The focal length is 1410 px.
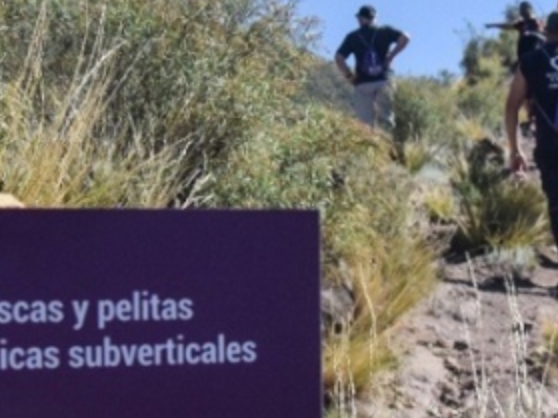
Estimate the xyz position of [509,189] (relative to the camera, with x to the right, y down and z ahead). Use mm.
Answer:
(1662, -146, 10105)

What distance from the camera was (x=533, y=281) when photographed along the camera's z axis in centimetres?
921

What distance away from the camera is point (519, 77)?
869 cm

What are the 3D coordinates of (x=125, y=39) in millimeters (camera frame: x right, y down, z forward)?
(-685, -765, 6488)

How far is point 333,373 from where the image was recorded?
5.60 meters

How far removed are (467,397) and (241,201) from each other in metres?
1.34

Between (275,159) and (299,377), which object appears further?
(275,159)

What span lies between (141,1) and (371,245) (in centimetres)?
165

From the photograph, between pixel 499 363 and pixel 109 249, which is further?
pixel 499 363

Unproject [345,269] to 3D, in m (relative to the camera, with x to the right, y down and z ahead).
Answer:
(0.32, 0.29, 6.90)

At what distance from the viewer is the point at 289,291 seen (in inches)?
94.6

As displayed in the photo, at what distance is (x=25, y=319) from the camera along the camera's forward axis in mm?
2267

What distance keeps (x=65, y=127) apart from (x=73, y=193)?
64 cm

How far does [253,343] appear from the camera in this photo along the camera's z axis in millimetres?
2378

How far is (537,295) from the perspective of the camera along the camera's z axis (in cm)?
866

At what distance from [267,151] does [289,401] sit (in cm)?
433

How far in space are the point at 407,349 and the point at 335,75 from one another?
13.5m

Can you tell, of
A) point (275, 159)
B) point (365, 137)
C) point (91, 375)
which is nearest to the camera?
point (91, 375)

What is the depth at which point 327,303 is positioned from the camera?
6619mm

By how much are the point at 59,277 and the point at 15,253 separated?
77 mm

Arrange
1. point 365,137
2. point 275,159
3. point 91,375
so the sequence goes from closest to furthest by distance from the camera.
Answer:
point 91,375, point 275,159, point 365,137

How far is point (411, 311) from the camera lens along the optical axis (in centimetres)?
723

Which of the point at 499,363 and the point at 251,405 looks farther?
the point at 499,363
